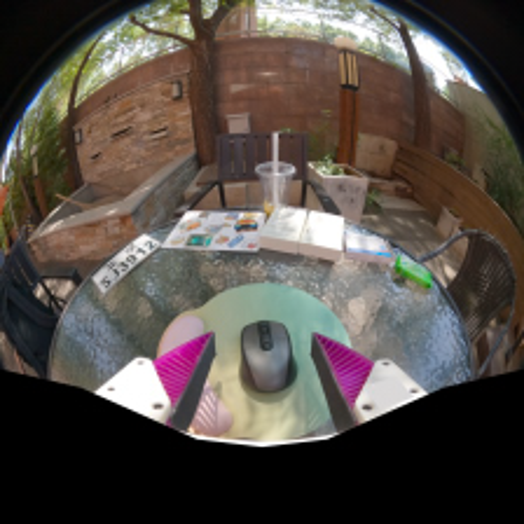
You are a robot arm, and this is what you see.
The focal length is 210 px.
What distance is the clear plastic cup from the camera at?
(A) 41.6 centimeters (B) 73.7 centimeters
(A) 41.6 centimeters
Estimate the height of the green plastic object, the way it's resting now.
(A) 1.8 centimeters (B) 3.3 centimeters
(A) 1.8 centimeters
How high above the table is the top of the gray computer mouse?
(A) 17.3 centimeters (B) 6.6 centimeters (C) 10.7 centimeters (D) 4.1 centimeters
(D) 4.1 centimeters
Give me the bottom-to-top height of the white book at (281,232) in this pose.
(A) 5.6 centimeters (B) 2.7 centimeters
(B) 2.7 centimeters
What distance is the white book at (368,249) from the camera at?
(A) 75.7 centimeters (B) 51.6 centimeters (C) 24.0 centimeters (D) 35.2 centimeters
(D) 35.2 centimeters
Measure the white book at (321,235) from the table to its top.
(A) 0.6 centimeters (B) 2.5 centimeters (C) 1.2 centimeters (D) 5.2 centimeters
(B) 2.5 centimeters
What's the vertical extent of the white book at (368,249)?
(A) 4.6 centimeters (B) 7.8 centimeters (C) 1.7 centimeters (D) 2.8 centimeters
(C) 1.7 centimeters
